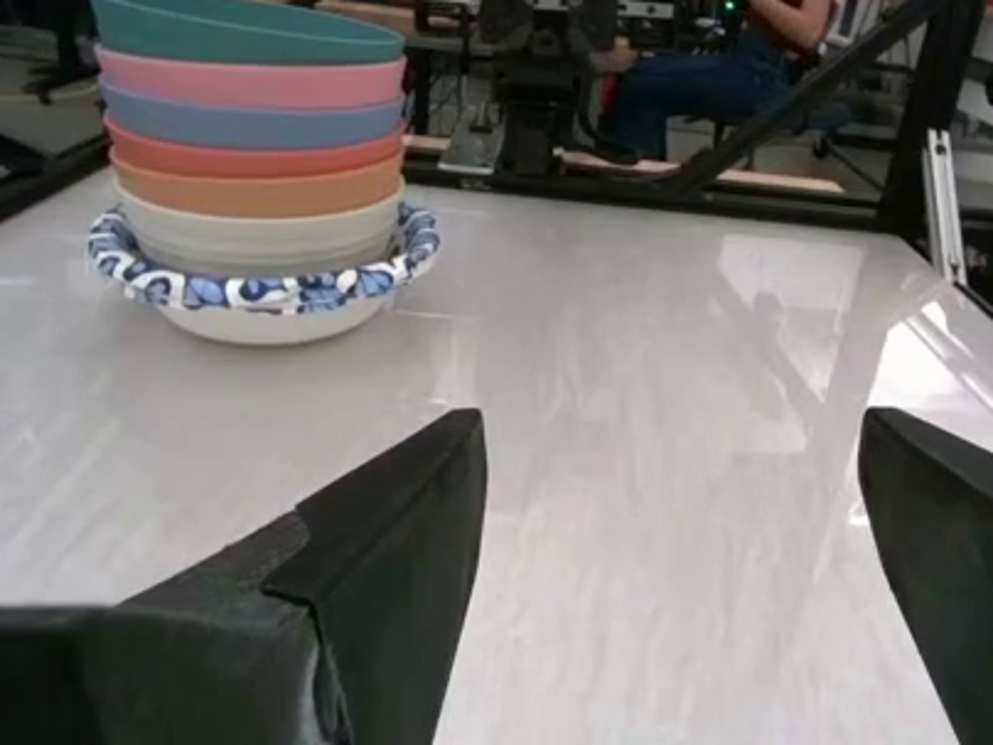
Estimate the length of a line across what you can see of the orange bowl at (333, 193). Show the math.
Real size ≈ 14.0 cm
Edges: (124, 184), (396, 184)
Size in the image = 396 - 124 = 272 px
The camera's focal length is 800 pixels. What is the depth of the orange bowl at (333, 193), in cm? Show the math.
Distance from the camera = focal length × real size / size in the image = 800 × 14.0 / 272 = 41.2 cm
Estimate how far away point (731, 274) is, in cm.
71.7
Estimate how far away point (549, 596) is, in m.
0.324
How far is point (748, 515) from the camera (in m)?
0.395
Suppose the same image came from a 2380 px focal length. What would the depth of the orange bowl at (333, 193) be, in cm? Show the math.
Distance from the camera = focal length × real size / size in the image = 2380 × 14.0 / 272 = 122.5 cm
